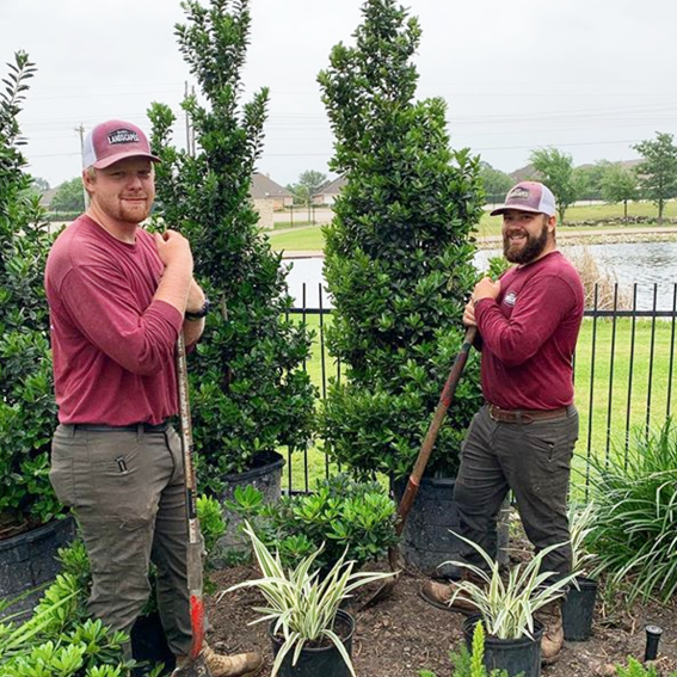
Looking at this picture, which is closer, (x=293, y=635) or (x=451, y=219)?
(x=293, y=635)

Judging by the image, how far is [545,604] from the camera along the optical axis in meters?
3.83

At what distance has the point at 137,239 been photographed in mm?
3076

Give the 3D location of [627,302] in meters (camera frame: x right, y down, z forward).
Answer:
(5.58, -0.69, 13.76)

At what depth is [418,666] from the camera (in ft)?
12.0

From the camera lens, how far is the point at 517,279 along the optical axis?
373 cm

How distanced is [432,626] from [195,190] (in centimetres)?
308

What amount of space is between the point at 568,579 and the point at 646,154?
2040 inches

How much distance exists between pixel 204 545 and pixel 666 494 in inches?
112

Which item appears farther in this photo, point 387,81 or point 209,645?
point 387,81

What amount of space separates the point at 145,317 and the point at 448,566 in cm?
279

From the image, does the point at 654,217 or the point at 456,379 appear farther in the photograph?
the point at 654,217

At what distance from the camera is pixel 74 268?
2.59 metres

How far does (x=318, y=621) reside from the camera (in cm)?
329

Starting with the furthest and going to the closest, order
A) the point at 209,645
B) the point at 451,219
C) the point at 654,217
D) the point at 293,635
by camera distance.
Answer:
the point at 654,217 > the point at 451,219 > the point at 209,645 > the point at 293,635

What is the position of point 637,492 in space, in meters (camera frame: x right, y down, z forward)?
(1.89, 0.98, 4.52)

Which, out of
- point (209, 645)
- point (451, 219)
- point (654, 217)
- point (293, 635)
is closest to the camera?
point (293, 635)

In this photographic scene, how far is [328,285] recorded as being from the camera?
16.1ft

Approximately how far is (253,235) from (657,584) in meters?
3.45

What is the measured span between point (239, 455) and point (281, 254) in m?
1.42

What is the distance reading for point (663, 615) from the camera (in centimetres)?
419

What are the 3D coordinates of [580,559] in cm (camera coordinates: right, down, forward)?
(146, 133, 429)

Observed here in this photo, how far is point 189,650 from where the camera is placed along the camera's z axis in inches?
129
